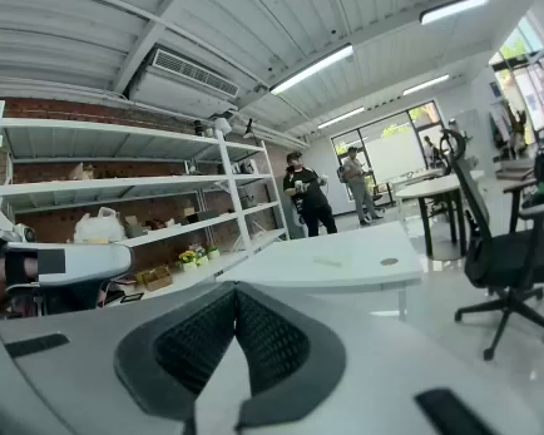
Query: Let me check the distance from the white table at pixel (334, 257) to the spot at pixel (379, 238). Measure in m.
Result: Somewhere around 0.25m.
Query: Of the spot at pixel (379, 238) and the spot at pixel (166, 127), which one is farther from the camera?
Result: It would be the spot at pixel (166, 127).
Query: Am I right that the spot at pixel (255, 227) is closer to the camera than the white table at pixel (334, 257), or not? Yes or no?
Result: No.
